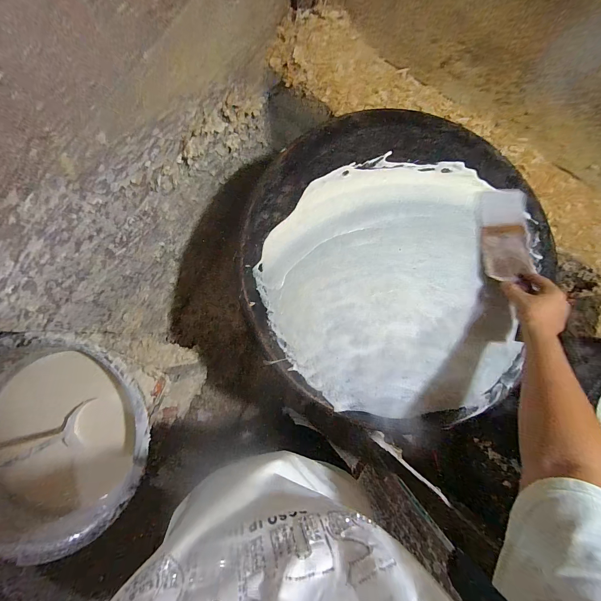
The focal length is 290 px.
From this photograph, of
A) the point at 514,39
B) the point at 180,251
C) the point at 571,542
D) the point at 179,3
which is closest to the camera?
the point at 571,542

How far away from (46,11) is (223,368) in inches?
42.13

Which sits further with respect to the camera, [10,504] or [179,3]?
[10,504]

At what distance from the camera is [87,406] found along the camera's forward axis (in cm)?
65.6

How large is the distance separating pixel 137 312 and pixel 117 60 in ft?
2.062

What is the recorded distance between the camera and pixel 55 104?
37.7 cm

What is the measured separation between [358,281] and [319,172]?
0.224 meters

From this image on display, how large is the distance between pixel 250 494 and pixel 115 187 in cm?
56.0

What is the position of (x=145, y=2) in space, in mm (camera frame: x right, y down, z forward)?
(-217, -416, 402)

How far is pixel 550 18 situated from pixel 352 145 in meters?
0.425

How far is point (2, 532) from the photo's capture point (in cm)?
56.9

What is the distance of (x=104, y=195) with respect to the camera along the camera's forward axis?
1.727ft

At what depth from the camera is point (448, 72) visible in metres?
0.682

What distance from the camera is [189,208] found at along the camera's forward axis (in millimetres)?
800

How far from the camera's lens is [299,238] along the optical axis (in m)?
0.548

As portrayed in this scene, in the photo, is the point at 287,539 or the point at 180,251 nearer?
the point at 287,539

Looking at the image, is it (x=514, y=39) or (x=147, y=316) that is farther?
(x=147, y=316)

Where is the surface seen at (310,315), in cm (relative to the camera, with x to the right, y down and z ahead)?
(1.8, 2.8, 53.1)

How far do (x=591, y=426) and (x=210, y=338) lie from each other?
3.694ft

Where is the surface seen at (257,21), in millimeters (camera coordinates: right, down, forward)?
(-92, -602, 622)

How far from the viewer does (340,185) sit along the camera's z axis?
21.93 inches

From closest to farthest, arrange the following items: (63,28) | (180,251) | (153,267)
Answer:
1. (63,28)
2. (153,267)
3. (180,251)

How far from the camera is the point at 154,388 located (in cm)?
71.8
